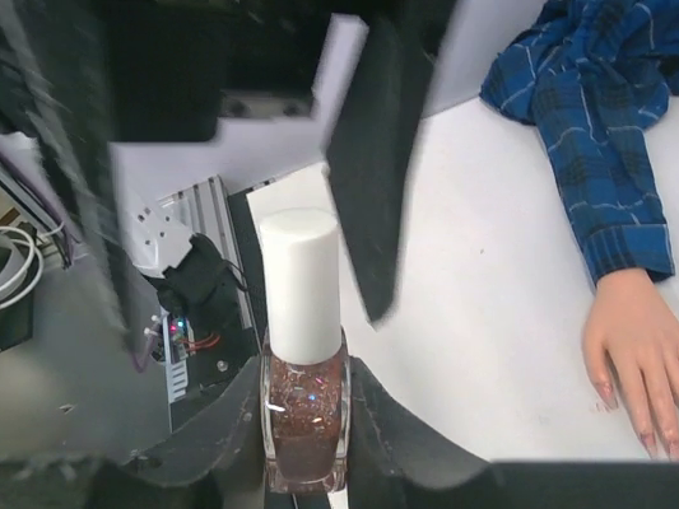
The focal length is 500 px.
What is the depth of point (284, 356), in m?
0.104
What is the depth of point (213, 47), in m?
0.148
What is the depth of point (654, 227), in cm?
51.9
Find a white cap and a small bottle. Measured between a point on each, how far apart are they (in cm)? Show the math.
White cap: at (298, 238), depth ≈ 9.0 cm
Small bottle: at (306, 362), depth ≈ 10.4 cm
Difference in the image plane ≈ 2.4 cm
Depth difference = 10.4 - 9.0 = 1.4 cm
Total distance = √(difference in the image plane² + depth difference²) = √(2.4² + 1.4²) = 2.8 cm
